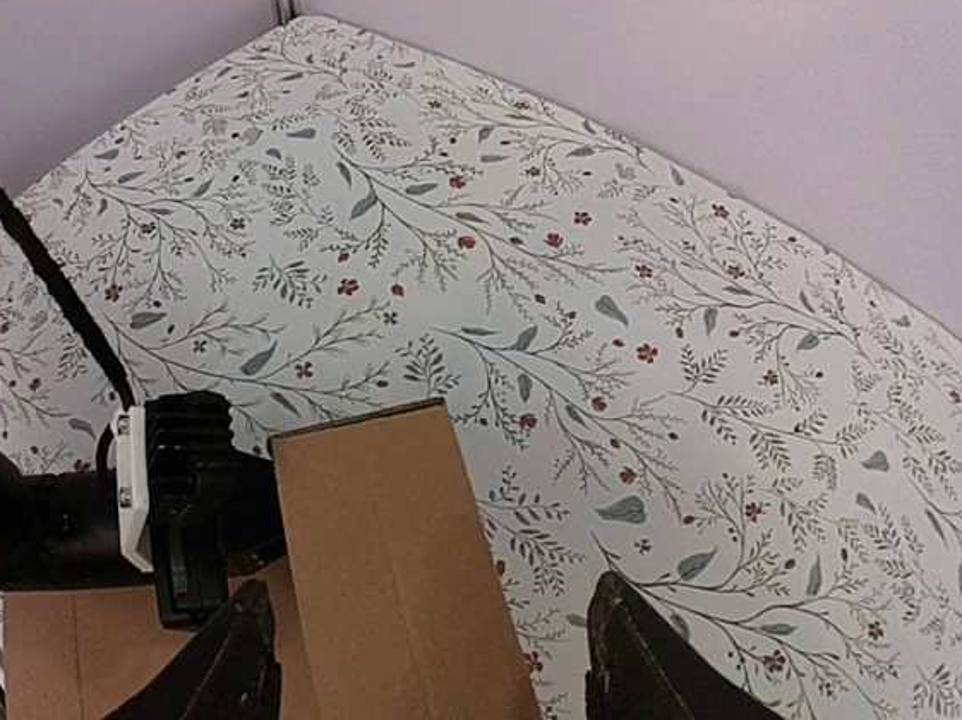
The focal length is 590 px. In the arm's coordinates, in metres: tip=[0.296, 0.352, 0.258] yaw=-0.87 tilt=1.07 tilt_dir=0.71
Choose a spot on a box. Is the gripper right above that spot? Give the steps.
Box: at (395, 630)
Where the gripper would land: (434, 635)
Error right in the image ~ -0.012 m
Error up in the image ~ 0.002 m
Image right, in the arm's axes = (cos(yaw), sin(yaw)) = (cos(-0.87), sin(-0.87)) = (0.645, -0.764)
Image up, in the arm's axes = (-sin(yaw), cos(yaw)) = (0.764, 0.645)
Move = error right * image right + error up * image up = -0.012 * (0.645, -0.764) + 0.002 * (0.764, 0.645) = (-0.006, 0.010) m
New position = tip + move = (0.296, 0.352) + (-0.006, 0.010) = (0.290, 0.362) m
Length of the move = sqrt((-0.006)**2 + 0.010**2) = 0.012 m
Lined up (within 0.02 m)? 0.012 < 0.02, so yes
